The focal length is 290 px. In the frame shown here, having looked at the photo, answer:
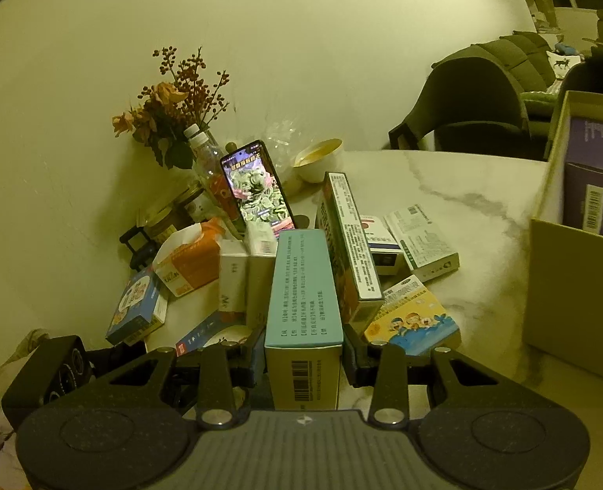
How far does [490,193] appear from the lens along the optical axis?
32.1cm

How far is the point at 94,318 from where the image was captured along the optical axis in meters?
0.632

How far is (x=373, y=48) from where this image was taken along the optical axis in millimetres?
893

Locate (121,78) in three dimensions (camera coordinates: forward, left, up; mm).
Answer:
(530, 436, 412)

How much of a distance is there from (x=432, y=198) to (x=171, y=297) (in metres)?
0.464

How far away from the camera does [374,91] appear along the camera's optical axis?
0.938 metres

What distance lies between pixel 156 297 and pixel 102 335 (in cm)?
39.7

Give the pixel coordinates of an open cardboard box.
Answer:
(556,285)

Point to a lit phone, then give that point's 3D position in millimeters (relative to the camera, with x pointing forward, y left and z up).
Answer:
[258, 187], at (430, 64, 86)

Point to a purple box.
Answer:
(588, 167)

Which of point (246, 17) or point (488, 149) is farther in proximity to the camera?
point (488, 149)

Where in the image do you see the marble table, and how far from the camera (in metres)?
(458,179), 0.382 metres

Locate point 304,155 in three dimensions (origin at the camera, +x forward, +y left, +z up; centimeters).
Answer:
(59.8, -0.5, 18.8)

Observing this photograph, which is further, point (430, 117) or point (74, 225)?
point (430, 117)

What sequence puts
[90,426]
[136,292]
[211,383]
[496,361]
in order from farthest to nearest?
[136,292], [496,361], [211,383], [90,426]

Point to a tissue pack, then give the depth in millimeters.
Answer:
(187, 261), 448 millimeters

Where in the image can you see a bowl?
[317, 159]

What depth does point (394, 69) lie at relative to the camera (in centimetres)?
96.3

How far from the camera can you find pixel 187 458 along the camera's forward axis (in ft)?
0.136

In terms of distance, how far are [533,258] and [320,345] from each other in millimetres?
126

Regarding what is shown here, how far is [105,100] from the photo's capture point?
52.7 centimetres

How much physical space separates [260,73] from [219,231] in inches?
20.51

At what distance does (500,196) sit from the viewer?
0.309 metres
